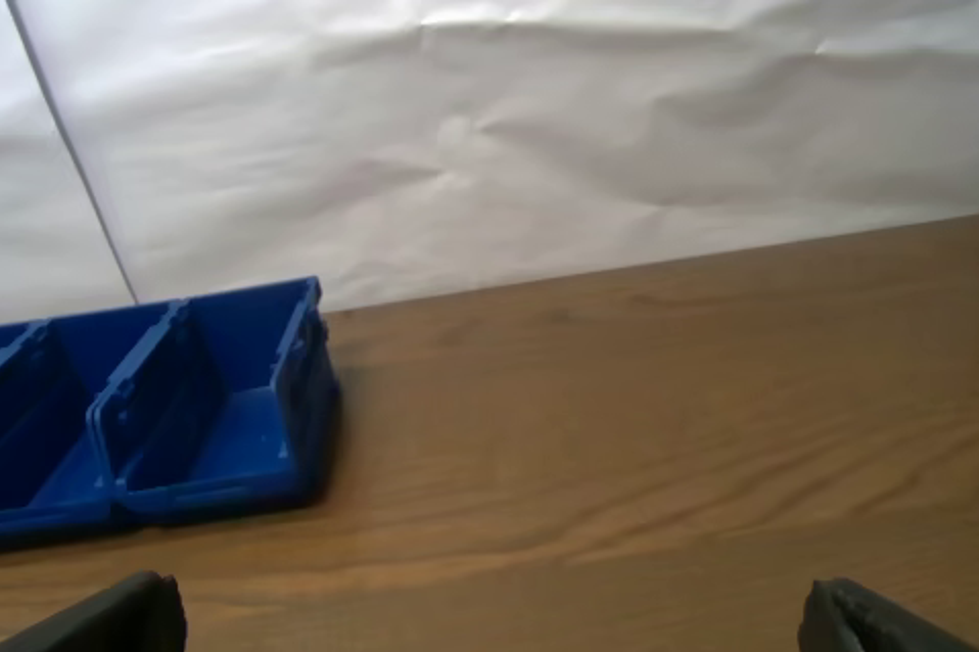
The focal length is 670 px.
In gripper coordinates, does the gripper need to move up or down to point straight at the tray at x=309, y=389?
Down.
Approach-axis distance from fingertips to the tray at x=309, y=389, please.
0.282 metres.
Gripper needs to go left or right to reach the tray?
Left.
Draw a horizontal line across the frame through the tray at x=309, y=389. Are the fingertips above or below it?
Below.
